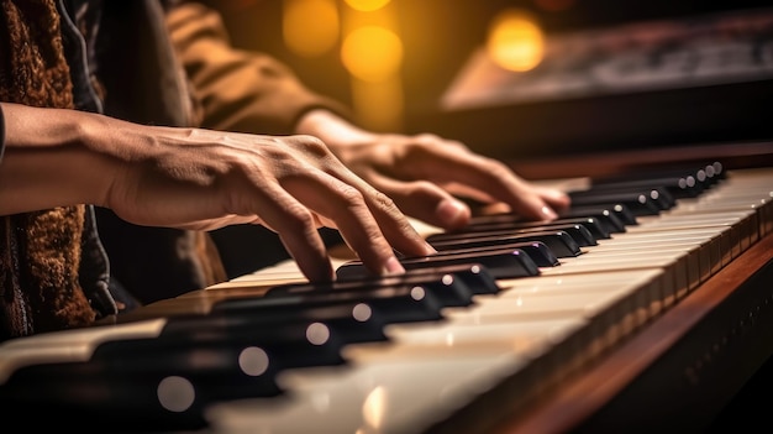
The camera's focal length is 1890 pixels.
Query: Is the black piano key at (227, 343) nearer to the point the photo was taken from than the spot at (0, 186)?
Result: Yep
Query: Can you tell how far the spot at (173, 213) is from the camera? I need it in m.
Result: Approx. 0.792 metres
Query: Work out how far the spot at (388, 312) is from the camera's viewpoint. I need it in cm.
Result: Approx. 70.6 centimetres
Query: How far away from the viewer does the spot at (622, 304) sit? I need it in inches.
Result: Approx. 27.7 inches
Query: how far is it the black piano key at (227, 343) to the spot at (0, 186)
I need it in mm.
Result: Approx. 160 millimetres
